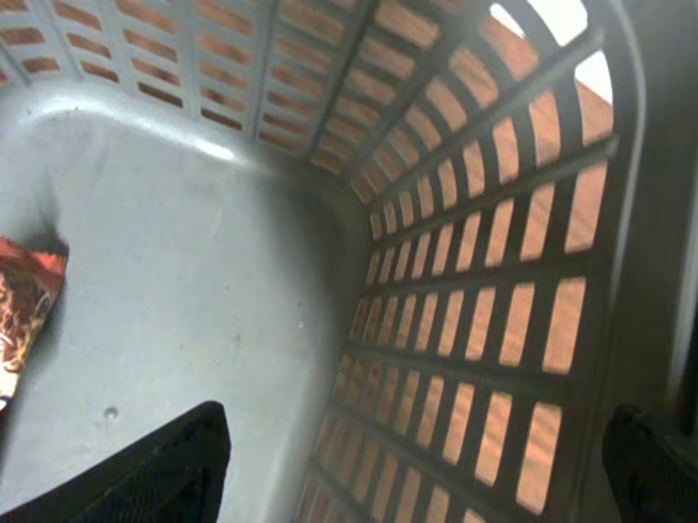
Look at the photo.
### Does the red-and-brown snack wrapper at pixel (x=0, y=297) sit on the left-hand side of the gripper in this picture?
yes

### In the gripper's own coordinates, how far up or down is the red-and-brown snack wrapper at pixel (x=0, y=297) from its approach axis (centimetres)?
down: 4.6

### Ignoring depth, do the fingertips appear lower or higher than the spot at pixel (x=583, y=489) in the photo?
higher

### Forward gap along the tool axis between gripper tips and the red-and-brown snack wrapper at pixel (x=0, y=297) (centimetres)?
13.0

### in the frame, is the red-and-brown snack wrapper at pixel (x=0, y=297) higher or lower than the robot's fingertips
higher

